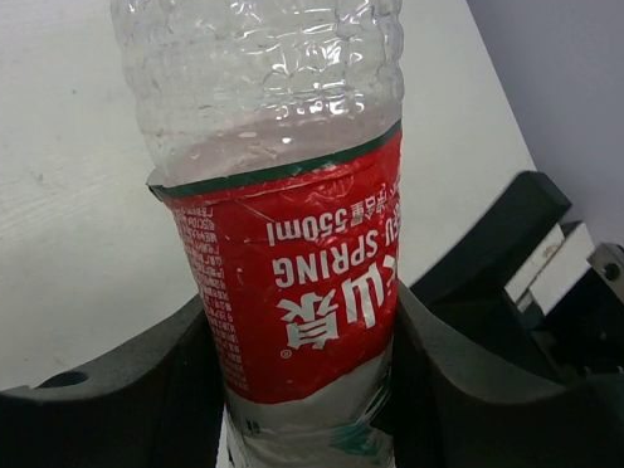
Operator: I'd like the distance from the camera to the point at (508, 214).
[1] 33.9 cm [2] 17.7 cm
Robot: [2] 17.7 cm
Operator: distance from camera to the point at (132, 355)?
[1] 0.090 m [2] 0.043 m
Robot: [1] 0.090 m
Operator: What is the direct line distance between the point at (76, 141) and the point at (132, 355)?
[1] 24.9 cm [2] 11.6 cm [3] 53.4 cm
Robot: [1] 24.9 cm
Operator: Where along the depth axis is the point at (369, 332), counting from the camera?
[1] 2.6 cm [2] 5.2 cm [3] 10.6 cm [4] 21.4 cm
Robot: [3] 10.6 cm
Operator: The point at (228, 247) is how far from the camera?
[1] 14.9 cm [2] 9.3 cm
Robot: [2] 9.3 cm
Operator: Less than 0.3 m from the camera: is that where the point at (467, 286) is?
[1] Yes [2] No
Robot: [1] Yes
